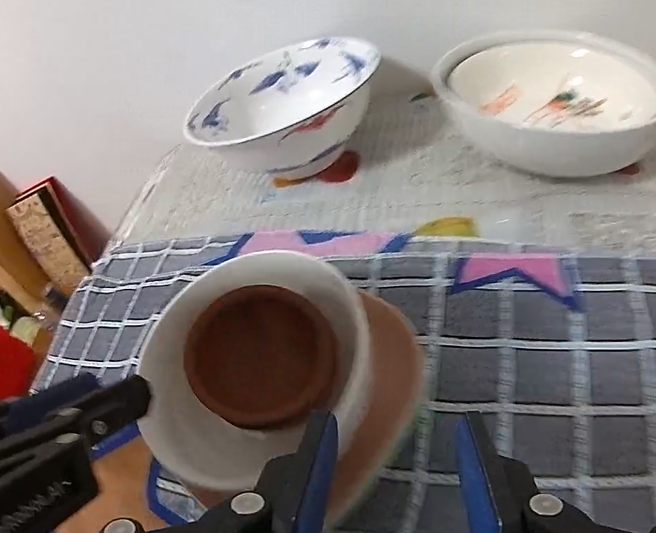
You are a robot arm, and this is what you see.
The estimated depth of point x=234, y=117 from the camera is 42 cm.
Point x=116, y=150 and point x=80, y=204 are 17 cm apart.
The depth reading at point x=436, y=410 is 21 cm.
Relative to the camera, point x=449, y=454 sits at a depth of 20 cm.
